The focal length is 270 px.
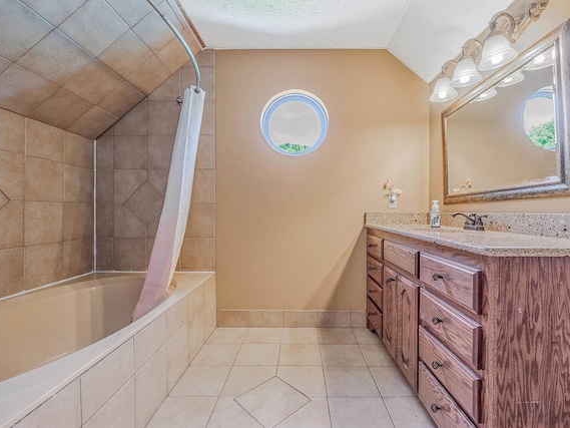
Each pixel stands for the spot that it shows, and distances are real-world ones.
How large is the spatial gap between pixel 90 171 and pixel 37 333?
3.85 ft

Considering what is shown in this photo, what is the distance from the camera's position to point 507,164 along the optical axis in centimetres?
136

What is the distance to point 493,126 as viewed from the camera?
146 cm

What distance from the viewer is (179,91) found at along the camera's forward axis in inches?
85.7

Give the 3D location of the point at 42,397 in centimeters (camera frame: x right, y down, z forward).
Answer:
(-62, 47, 73)

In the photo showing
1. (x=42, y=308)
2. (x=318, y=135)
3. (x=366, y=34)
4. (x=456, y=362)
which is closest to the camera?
(x=456, y=362)

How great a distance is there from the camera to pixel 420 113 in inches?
83.6

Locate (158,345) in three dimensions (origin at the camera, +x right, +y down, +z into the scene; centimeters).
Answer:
(-60, 63, 134)

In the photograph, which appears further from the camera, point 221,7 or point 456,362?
point 221,7

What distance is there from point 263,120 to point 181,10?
2.83 feet

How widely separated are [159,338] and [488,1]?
2.47 metres

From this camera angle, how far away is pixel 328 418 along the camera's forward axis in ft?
4.05

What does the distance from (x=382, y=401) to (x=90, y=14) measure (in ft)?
7.94

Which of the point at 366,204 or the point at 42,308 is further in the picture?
the point at 366,204

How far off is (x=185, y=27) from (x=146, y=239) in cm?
157

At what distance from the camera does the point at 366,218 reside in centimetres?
213

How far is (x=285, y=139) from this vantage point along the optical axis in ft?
7.47

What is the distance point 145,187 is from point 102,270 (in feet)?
2.42

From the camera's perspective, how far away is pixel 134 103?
2.14 meters

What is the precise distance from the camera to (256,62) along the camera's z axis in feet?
7.14

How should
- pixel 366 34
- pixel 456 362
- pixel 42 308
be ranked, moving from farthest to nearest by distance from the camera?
pixel 366 34 > pixel 42 308 > pixel 456 362

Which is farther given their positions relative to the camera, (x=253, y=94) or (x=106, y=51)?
(x=253, y=94)

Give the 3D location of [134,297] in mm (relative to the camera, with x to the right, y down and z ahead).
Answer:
(-1060, 590, 1976)
